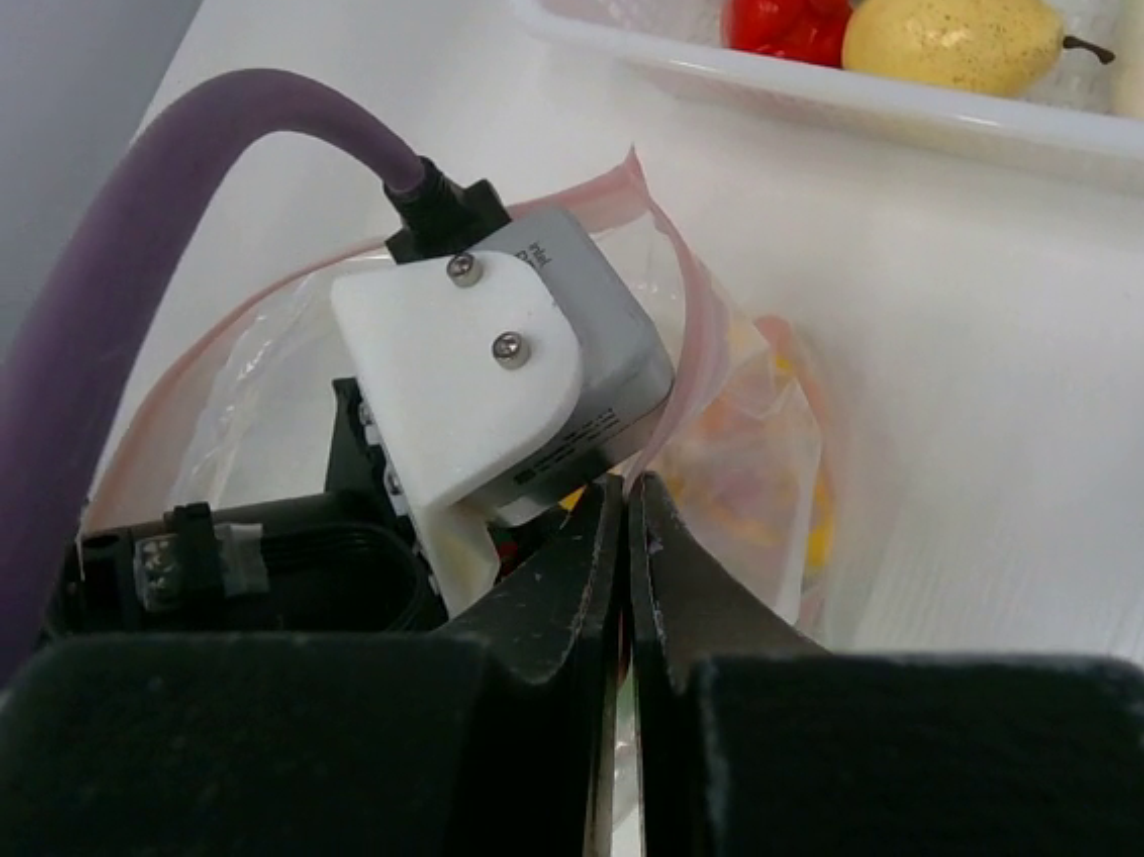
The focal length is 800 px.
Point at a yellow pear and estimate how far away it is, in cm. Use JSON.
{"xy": [955, 19], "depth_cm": 31.8}
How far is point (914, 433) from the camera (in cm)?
36.1
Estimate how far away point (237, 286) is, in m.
0.533
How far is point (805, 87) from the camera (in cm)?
30.6
